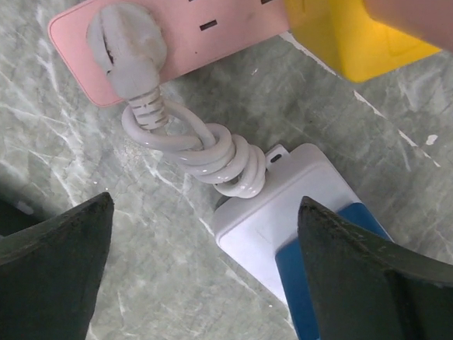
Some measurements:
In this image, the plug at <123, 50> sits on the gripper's left.
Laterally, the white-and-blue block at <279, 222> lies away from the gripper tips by 4.0 cm to the right.
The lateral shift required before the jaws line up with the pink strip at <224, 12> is 0.8 cm to the right.
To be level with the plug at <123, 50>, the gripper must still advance 3.2 cm.
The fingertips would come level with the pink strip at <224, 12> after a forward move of 5.6 cm.
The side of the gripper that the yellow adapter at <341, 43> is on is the right.
